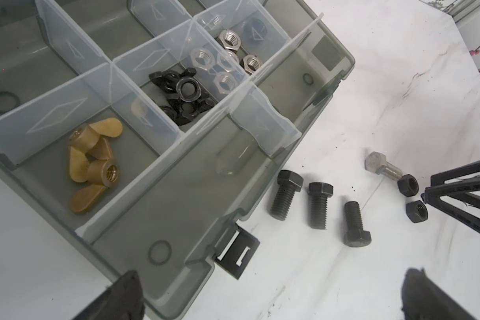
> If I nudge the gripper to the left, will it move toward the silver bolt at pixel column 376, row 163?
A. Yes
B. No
B
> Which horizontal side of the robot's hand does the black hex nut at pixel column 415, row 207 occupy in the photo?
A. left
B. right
B
